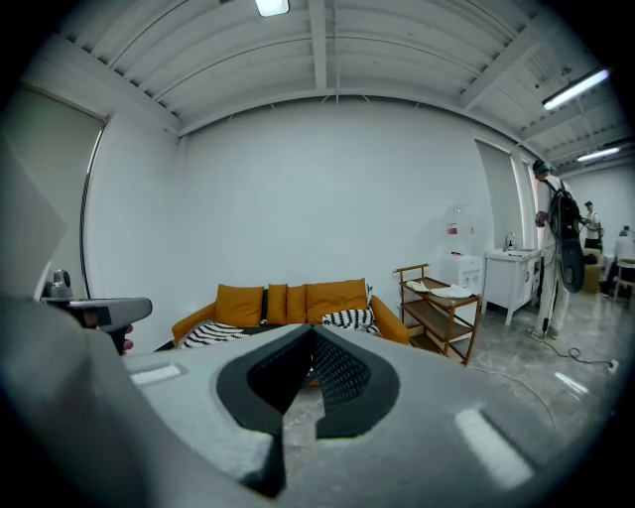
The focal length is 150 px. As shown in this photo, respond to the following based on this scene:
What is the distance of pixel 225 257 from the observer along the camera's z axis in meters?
1.39

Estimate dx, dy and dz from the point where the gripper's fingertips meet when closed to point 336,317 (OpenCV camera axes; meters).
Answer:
(0.163, 0.440, 0.938)

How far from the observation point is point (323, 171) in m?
1.32

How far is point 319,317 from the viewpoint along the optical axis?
3.790 ft

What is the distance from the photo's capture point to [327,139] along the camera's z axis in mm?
1299

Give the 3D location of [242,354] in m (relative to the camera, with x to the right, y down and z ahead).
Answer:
(-0.036, 0.052, 0.062)

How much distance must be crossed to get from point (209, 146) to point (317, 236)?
67.29 inches

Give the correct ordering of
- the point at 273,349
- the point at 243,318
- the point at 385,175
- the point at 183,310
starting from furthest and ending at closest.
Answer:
1. the point at 183,310
2. the point at 385,175
3. the point at 243,318
4. the point at 273,349

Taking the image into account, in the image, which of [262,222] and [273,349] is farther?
[262,222]

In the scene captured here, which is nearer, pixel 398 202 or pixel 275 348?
pixel 275 348

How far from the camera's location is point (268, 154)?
133.3 cm

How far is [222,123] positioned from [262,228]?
1.50 meters

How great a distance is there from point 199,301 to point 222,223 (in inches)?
36.79

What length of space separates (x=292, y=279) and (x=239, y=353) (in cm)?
134.0

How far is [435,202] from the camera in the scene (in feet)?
4.16

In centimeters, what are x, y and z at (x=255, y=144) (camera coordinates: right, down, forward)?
(-63.8, -113.3, 133.2)

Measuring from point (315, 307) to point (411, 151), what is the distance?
1.83 metres

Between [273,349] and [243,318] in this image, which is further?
[243,318]

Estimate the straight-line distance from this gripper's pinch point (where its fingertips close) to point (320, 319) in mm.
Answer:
1158

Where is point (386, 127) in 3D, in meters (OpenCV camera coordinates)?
(0.760, -1.328, 1.252)

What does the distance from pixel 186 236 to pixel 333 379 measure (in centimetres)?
203.5

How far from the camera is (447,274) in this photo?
1.16m

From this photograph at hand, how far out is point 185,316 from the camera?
143.5 cm

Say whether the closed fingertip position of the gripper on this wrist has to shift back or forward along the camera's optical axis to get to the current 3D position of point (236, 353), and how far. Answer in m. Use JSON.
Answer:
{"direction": "back", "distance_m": 0.045}

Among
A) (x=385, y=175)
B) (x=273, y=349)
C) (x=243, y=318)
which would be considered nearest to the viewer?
(x=273, y=349)

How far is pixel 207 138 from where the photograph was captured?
1.35 metres

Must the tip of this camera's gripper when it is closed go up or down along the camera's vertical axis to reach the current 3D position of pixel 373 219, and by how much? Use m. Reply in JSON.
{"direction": "up", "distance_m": 0.343}
